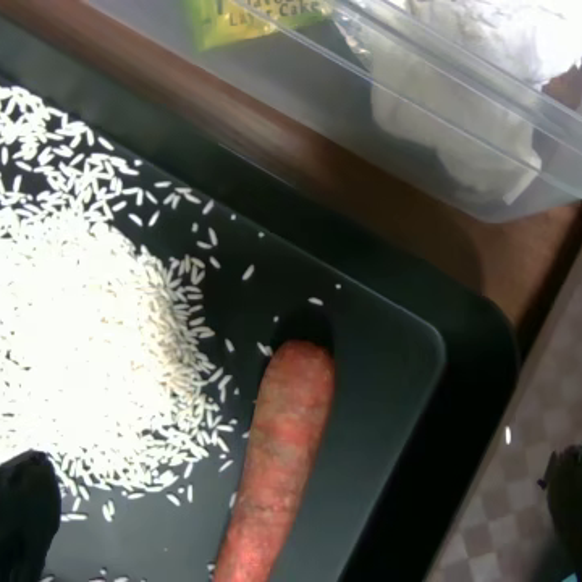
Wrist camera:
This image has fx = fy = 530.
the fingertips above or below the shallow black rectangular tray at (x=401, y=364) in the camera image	below
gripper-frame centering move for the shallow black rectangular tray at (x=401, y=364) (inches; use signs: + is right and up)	(1.7, -2.1)
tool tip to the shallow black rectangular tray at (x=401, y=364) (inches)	5.3
